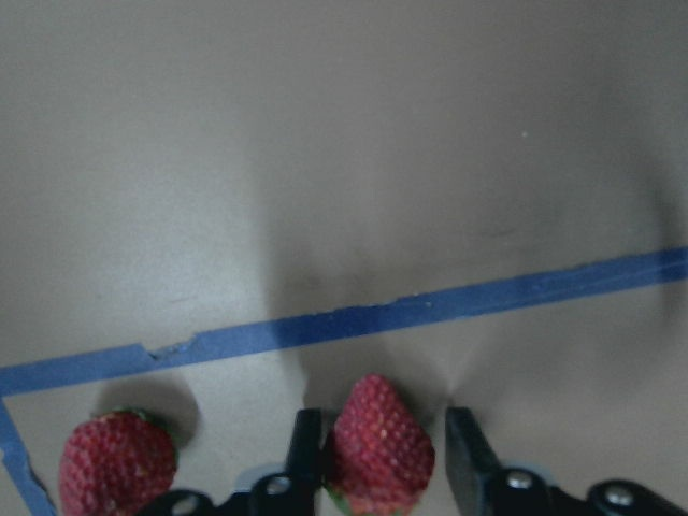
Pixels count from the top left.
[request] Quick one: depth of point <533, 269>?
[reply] 13.6 cm
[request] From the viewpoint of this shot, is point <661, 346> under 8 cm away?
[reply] No
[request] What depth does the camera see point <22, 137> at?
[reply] 12.5 cm
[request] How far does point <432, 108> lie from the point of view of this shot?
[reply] 12.2 cm
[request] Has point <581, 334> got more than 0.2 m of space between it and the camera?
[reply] No
